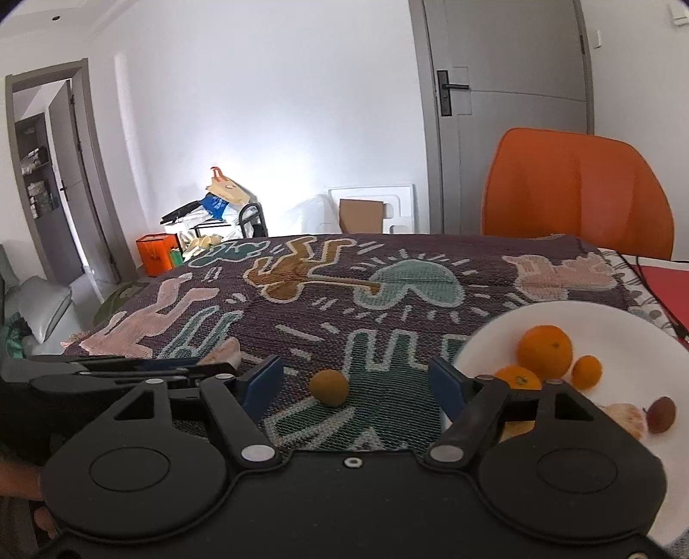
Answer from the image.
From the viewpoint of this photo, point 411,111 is 1.40 m away.
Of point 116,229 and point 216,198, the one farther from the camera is point 116,229.
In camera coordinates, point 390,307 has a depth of 0.32 m.
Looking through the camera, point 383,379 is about 0.23 m away.
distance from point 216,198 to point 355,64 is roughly 1.10 m
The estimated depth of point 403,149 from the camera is 1.52 m.
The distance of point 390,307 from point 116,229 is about 2.75 m.
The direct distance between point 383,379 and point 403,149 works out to 1.51 m.
